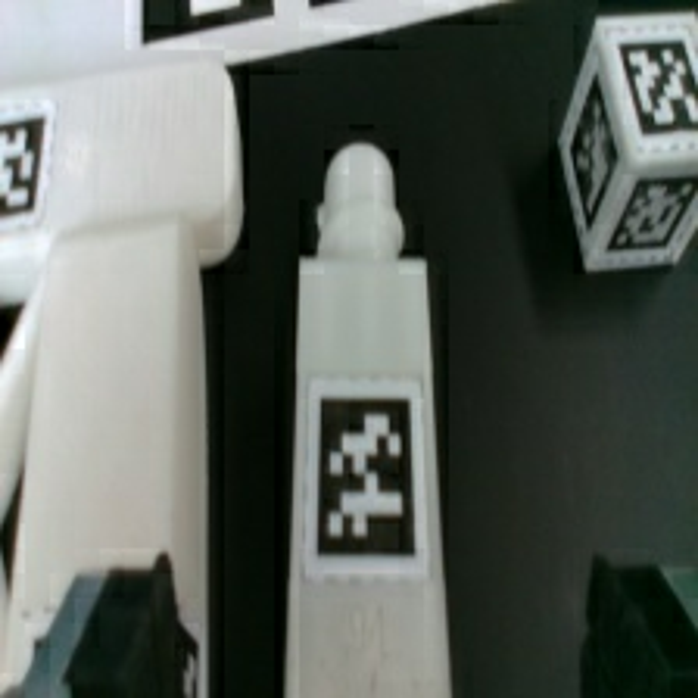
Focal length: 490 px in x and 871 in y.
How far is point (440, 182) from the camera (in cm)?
16.3
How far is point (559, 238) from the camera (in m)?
0.158
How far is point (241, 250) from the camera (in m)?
0.155
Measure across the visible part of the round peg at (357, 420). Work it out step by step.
Actual span ≈ 2.9 cm
Edge pixels: (297, 420), (434, 420)
Span in pixels = 434 − 297 = 137 px
